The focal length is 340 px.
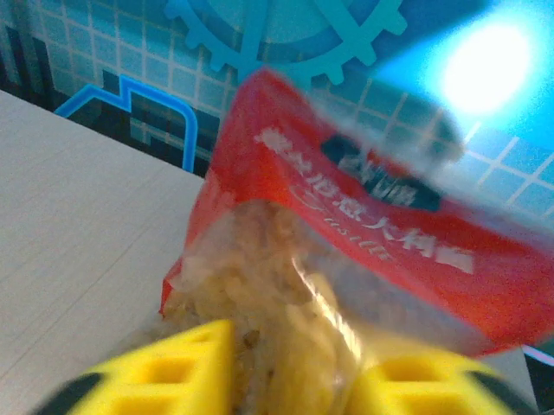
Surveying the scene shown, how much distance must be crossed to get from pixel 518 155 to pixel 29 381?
1.328 ft

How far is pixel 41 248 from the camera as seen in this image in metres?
0.176

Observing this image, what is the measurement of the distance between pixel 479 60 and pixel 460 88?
26mm

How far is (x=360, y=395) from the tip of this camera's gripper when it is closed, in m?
0.033

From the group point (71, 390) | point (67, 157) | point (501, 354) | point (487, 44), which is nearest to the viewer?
point (71, 390)

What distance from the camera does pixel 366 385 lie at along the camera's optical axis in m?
0.061

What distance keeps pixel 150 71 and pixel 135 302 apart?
0.342 meters

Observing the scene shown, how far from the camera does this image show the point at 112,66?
43.1 cm

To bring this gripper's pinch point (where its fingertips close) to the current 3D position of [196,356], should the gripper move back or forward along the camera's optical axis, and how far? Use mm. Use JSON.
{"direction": "back", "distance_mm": 24}

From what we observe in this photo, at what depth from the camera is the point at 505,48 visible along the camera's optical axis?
284 mm

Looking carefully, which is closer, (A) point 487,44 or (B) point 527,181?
(A) point 487,44

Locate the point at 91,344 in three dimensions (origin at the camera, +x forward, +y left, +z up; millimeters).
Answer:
(149, 83, -60)

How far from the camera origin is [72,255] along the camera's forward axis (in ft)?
0.582

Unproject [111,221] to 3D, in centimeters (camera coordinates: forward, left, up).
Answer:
(20.0, 9.9, -0.6)

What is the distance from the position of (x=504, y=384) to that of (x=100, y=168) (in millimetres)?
241

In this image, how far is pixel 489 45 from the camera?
0.287 metres

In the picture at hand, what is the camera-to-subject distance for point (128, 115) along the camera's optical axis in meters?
0.470

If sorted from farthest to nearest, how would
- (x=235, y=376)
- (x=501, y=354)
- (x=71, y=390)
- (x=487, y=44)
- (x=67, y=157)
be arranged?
1. (x=487, y=44)
2. (x=67, y=157)
3. (x=501, y=354)
4. (x=235, y=376)
5. (x=71, y=390)

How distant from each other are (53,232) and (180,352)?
15.4 centimetres

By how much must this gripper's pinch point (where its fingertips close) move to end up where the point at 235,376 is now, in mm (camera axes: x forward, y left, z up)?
(-7, 12, -8)

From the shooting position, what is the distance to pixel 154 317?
165 mm

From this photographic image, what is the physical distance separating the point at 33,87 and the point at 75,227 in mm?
443

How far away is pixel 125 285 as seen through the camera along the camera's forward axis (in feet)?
0.568

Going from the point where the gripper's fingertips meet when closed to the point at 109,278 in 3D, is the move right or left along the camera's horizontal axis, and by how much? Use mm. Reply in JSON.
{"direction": "left", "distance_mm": 88}

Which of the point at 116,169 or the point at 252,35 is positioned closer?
the point at 116,169

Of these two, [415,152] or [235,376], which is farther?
[415,152]

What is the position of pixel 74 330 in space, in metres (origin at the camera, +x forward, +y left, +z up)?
(0.152, 0.092, -0.054)
